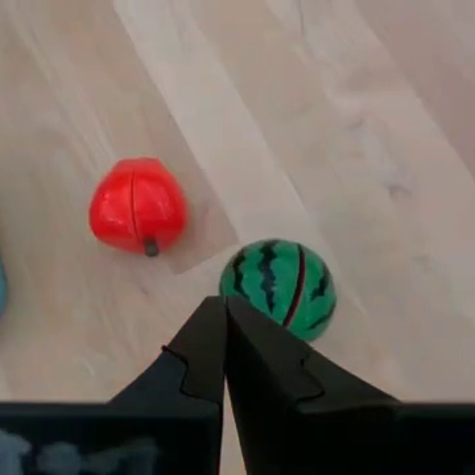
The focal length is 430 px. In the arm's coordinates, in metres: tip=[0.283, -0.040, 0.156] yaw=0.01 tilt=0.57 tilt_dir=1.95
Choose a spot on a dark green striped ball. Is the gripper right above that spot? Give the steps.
Dark green striped ball: pixel (280, 286)
Where the gripper would land: (256, 310)
Gap right in the picture ≈ 0.015 m
Gap up in the picture ≈ 0.012 m
Picture right, in the arm's axes = (cos(yaw), sin(yaw)) = (cos(0.01), sin(0.01)) = (1.000, 0.010)
Picture up, in the arm's axes = (-sin(yaw), cos(yaw)) = (-0.010, 1.000)
Move = gap right * picture right + gap up * picture up = 0.015 * (1.000, 0.010) + 0.012 * (-0.010, 1.000) = (0.015, 0.012) m
Target = tip + move = (0.283, -0.040) + (0.015, 0.012) = (0.298, -0.028) m
Length of the move = sqrt(0.015^2 + 0.012^2) = 0.019 m
Lined up (within 0.02 m)? 0.019 < 0.02, so yes
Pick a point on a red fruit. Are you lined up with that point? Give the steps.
Red fruit: pixel (136, 207)
Where the gripper would land: (256, 310)
Gap right in the picture ≈ -0.061 m
Gap up in the picture ≈ 0.057 m
Picture right, in the arm's axes = (cos(yaw), sin(yaw)) = (cos(0.01), sin(0.01)) = (1.000, 0.010)
Picture up, in the arm's axes = (-sin(yaw), cos(yaw)) = (-0.010, 1.000)
Move = gap right * picture right + gap up * picture up = -0.061 * (1.000, 0.010) + 0.057 * (-0.010, 1.000) = (-0.062, 0.056) m
Target = tip + move = (0.283, -0.040) + (-0.062, 0.056) = (0.221, 0.016) m
Length of the move = sqrt((-0.062)^2 + 0.056^2) = 0.084 m
Lined up (within 0.02 m)? 0.084 >= 0.02, so no
